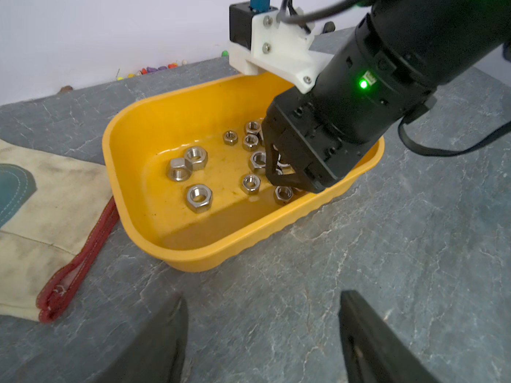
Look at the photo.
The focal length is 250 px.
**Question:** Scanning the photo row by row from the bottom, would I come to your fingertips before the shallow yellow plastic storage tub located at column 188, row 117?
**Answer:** Yep.

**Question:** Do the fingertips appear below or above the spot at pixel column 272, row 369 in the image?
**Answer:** Above.

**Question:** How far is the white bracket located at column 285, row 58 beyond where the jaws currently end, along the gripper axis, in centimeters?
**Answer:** 12.1

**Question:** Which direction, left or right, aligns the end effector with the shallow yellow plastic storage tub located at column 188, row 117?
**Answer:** left

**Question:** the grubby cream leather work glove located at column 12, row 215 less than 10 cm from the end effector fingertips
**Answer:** Nope.

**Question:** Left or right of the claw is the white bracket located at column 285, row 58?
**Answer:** right

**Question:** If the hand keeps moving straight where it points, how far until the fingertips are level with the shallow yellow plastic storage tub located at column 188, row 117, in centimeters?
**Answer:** 20.8

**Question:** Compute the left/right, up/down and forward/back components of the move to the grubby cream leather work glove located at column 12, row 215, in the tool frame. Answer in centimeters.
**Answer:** 22.2 left; 5.0 down; 11.5 forward

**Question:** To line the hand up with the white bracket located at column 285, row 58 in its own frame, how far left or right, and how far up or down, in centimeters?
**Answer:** 1.7 right; 7.2 up

